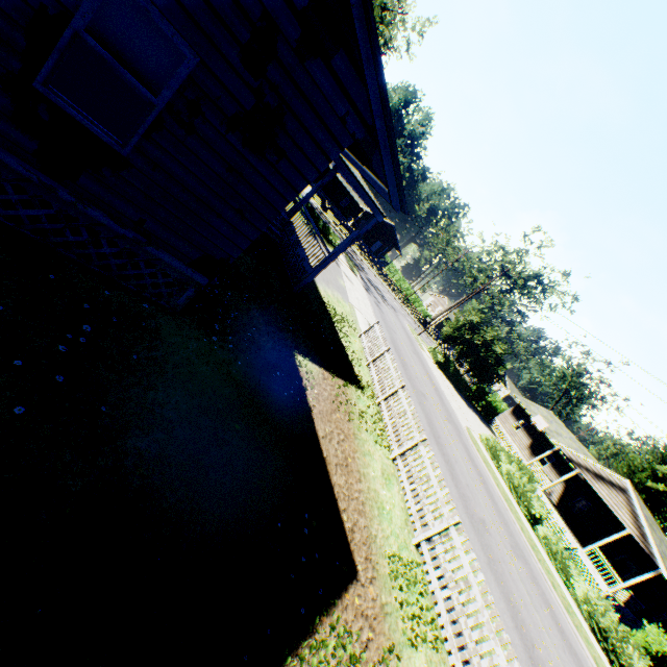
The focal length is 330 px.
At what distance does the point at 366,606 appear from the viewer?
5520 millimetres

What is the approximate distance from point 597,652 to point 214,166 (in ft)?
75.1

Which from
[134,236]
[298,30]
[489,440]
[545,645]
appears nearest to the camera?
[298,30]

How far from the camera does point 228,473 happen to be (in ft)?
16.4

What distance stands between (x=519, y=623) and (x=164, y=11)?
15.7 m

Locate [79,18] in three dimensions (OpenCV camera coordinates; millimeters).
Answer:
(-2703, -3358, 3553)

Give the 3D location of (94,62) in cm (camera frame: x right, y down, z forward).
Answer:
(-633, -719, 883)

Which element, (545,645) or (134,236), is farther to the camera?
(545,645)

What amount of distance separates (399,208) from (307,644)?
6437mm

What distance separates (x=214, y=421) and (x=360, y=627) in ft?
12.8

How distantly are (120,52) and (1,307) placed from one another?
1165cm

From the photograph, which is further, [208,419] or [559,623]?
[559,623]

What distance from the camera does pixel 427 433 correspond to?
15609 mm

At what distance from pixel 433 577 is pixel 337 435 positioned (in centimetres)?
364

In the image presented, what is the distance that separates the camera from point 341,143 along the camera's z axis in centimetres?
518

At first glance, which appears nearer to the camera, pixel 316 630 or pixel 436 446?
pixel 316 630

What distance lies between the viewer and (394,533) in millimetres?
7660

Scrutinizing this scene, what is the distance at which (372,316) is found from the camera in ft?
77.5

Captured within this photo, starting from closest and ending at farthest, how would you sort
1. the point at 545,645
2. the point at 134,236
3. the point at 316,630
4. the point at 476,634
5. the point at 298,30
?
the point at 298,30
the point at 316,630
the point at 134,236
the point at 476,634
the point at 545,645

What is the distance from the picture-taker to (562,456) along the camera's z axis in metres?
33.8

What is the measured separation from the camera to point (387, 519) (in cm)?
779

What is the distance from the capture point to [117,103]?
824 centimetres

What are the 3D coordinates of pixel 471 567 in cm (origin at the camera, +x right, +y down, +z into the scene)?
(287, 486, 693)
